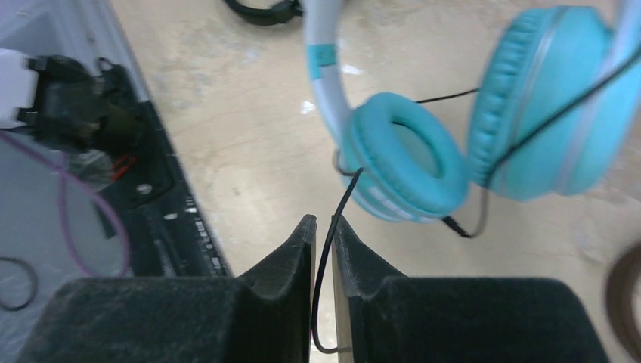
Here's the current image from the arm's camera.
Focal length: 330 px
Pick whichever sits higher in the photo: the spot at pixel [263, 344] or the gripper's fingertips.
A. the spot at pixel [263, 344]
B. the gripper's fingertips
B

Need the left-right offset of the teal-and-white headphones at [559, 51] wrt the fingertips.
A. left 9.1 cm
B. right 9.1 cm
B

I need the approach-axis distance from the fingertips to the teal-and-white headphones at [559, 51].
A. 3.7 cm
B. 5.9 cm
A

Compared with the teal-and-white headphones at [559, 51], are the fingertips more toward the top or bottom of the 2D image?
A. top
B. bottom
B

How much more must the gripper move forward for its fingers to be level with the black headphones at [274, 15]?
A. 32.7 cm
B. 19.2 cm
A

